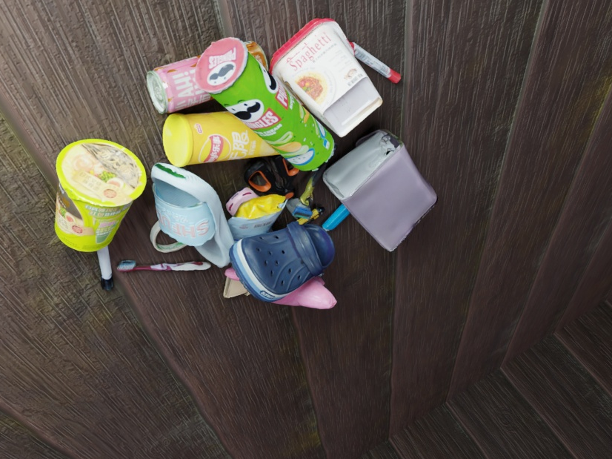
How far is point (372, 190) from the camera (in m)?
1.161
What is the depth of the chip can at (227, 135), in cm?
95.7
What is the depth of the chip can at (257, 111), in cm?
85.9
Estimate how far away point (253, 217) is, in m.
1.095
